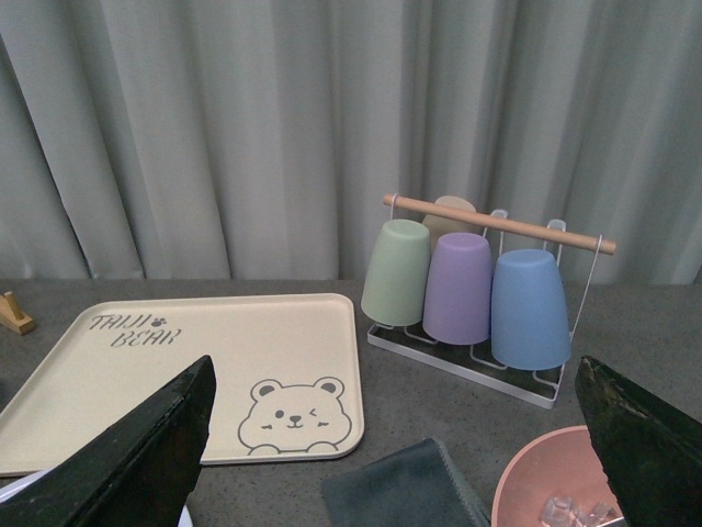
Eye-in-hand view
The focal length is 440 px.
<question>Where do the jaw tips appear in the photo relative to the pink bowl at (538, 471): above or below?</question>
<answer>above</answer>
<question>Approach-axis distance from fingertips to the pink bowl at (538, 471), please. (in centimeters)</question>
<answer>13.0 centimetres</answer>
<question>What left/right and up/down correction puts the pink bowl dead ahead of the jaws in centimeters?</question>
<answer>13.1 centimetres right, 22.4 centimetres down</answer>
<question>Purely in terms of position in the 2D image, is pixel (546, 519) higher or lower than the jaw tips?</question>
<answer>lower</answer>
